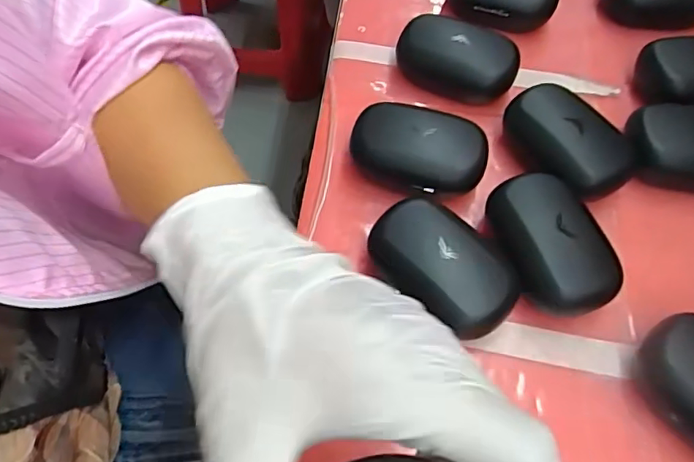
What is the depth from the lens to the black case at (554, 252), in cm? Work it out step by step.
Edge pixels: (518, 175), (589, 311)
Real span across the line of sight: about 9.0 cm
Span in the image = sqrt((589 - 518)^2 + (311 - 175)^2) = 153 px
Focal length: about 540 px
Depth = focal length * real span / span in the image = 540 * 9.0 / 153 = 31.8 cm
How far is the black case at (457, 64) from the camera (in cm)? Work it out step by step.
Edge pixels: (397, 40), (515, 77)
Real span across the line of sight: about 8.9 cm
Span in the image = sqrt((515 - 397)^2 + (77 - 40)^2) = 124 px
Depth = focal length * real span / span in the image = 540 * 8.9 / 124 = 38.8 cm
